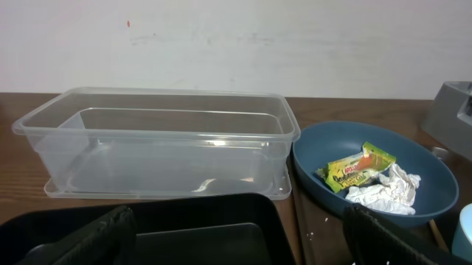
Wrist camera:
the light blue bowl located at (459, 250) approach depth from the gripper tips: 9.4 cm.
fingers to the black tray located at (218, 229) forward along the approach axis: 12.9 cm.
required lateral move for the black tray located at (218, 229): Left.
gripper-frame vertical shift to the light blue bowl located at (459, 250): Down by 14.1 cm.
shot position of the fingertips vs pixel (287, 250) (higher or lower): Higher.
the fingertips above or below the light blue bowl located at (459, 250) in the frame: Above.
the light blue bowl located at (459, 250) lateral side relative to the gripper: Right.
